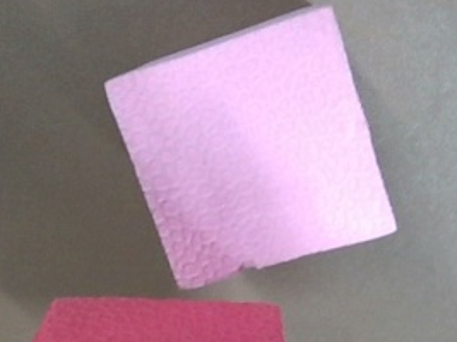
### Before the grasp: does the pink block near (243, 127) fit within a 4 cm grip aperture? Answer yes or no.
no

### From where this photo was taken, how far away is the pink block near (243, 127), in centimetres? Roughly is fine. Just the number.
17

